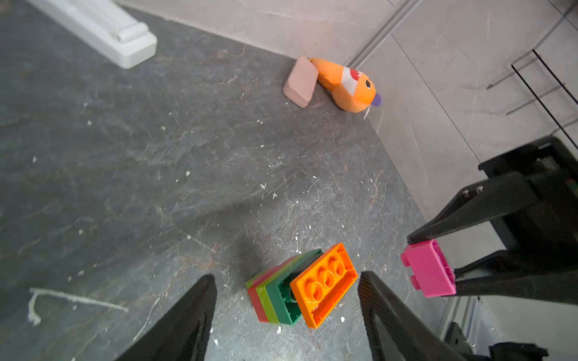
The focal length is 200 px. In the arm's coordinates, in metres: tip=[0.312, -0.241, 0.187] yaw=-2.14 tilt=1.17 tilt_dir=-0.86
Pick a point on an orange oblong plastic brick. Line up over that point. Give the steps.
Orange oblong plastic brick: pixel (326, 280)
Where the gripper would land: (197, 309)
Gap right in the picture: about 0.070 m
Gap up in the picture: about 0.015 m
Picture right, in the arm's axes = (cos(yaw), sin(yaw)) = (cos(-2.14), sin(-2.14)) = (-0.539, -0.842)
Picture up, in the arm's axes = (-sin(yaw), cos(yaw)) = (0.842, -0.539)
Move = gap right * picture right + gap up * picture up = 0.070 * (-0.539, -0.842) + 0.015 * (0.842, -0.539) = (-0.025, -0.067) m
Goal = tip + move = (0.312, -0.241) + (-0.025, -0.067) = (0.287, -0.308) m
Length of the move = sqrt((-0.025)^2 + (-0.067)^2) = 0.072 m
Already lined up (within 0.02 m)? 0.072 >= 0.02, so no
